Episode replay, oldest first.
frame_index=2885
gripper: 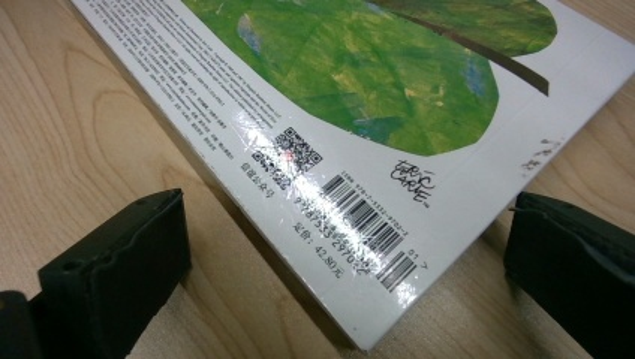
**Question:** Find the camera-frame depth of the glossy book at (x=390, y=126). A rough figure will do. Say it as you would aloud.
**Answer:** ten centimetres

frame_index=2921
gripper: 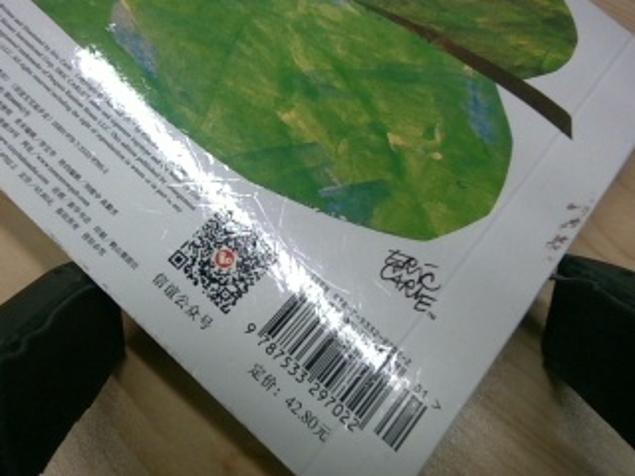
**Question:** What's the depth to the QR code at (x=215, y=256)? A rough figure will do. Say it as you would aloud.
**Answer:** eight centimetres

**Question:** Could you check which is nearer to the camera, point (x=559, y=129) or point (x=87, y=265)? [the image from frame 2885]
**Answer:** point (x=87, y=265)

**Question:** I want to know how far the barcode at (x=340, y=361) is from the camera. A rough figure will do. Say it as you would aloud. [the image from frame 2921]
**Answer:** eight centimetres

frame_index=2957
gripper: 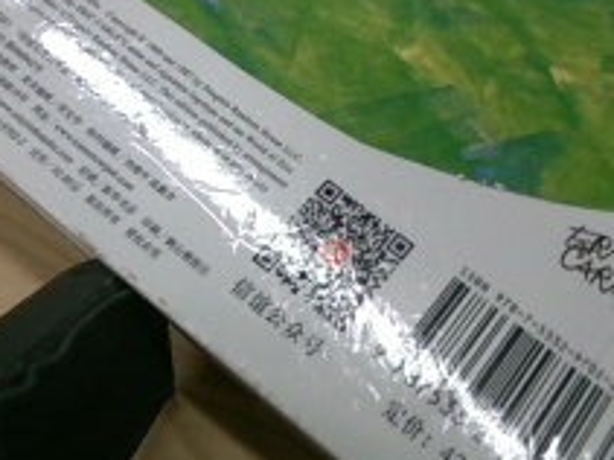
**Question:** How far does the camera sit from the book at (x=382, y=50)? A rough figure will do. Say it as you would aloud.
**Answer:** eight centimetres

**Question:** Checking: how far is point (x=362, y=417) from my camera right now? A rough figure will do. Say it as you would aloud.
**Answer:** seven centimetres

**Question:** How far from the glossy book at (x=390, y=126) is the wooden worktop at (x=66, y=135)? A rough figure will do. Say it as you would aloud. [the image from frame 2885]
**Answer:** eleven centimetres

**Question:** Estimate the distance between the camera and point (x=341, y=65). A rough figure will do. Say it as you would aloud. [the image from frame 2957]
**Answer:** eight centimetres

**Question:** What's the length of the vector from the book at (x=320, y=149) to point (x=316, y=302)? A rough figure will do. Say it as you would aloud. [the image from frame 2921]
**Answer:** three centimetres

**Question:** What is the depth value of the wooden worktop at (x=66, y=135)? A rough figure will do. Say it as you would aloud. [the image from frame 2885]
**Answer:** eleven centimetres

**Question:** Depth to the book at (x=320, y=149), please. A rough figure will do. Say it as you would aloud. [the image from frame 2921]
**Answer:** nine centimetres

